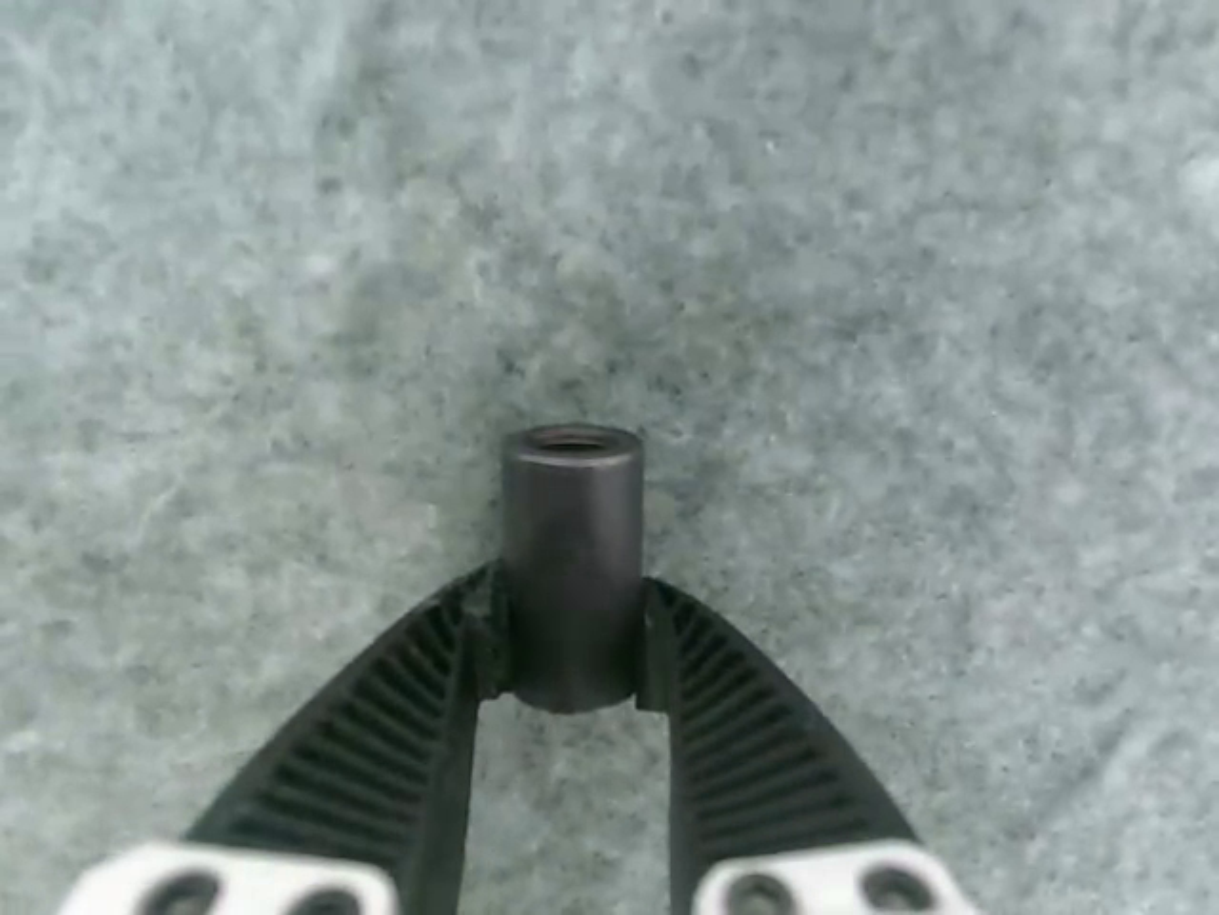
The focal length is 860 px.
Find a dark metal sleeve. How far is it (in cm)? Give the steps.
Location: (574, 477)
Endpoints: (573, 426), (573, 711)
Size in pixels = 711 - 426 = 285 px
True size ≈ 3.8 cm
Distance = focal length * true size / size in pixels = 860 * 3.8 / 285 = 11.5 cm
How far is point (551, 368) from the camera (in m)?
0.122
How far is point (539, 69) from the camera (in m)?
0.117
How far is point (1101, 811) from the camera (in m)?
0.132
